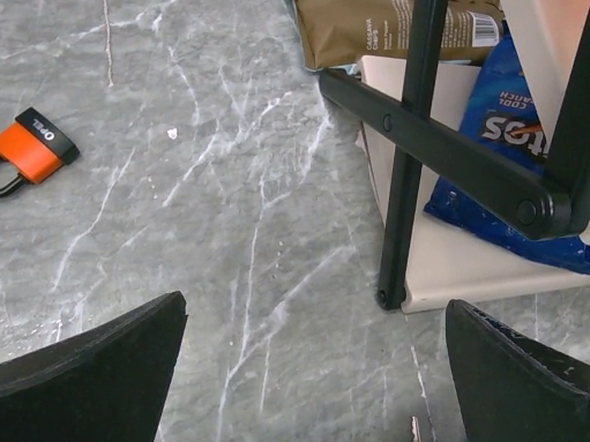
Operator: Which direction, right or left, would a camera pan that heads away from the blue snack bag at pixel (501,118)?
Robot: Left
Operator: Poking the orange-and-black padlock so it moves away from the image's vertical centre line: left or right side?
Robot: Right
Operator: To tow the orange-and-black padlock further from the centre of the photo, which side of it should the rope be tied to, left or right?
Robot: Left
